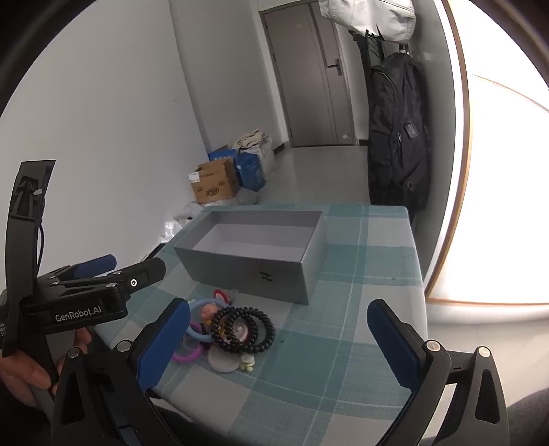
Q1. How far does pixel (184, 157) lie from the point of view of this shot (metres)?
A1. 1.21

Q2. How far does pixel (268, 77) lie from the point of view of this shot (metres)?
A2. 2.02

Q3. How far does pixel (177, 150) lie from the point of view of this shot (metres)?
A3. 1.15

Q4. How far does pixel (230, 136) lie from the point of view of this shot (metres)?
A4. 1.64

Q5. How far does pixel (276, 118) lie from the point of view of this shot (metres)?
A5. 2.35

